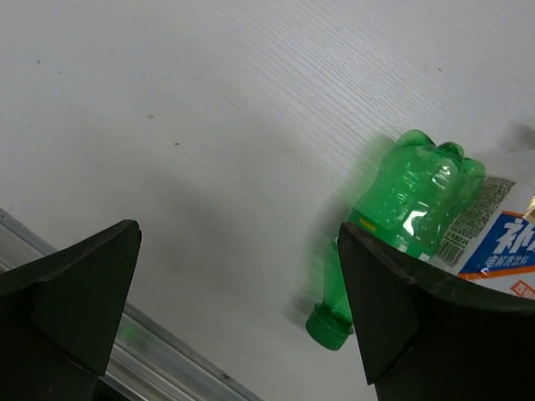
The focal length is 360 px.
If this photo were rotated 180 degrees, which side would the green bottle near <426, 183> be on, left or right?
Left
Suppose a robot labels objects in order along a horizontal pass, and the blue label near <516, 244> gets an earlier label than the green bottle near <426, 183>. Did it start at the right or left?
Right
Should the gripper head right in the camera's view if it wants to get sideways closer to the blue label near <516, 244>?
Yes
